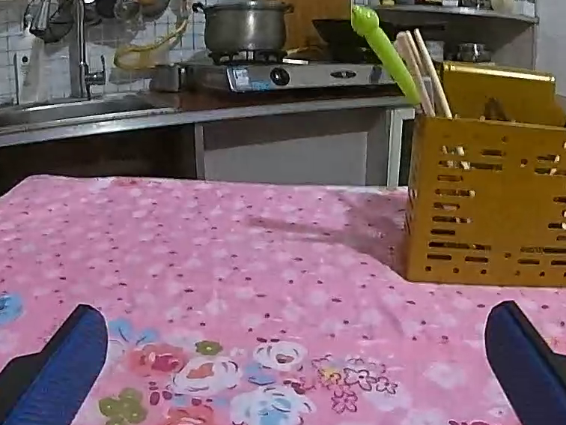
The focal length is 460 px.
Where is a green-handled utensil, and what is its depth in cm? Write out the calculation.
Position in the image: (384, 51)
Endpoints: (353, 5), (421, 97)
Apparent size = √((421 − 353)² + (97 − 5)²) = 114 px
Physical size ≈ 7.8 cm
Depth = focal length × physical size ÷ apparent size = 460 × 7.8 ÷ 114 = 31.5 cm
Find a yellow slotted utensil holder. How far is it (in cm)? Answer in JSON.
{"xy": [507, 201], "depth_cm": 31.8}
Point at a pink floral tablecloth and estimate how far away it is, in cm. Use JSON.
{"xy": [219, 377], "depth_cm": 23.9}
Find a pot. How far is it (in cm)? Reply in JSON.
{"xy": [249, 25], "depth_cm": 125.3}
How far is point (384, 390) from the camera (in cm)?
23.2
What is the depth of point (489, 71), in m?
0.365
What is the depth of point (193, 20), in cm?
153.8
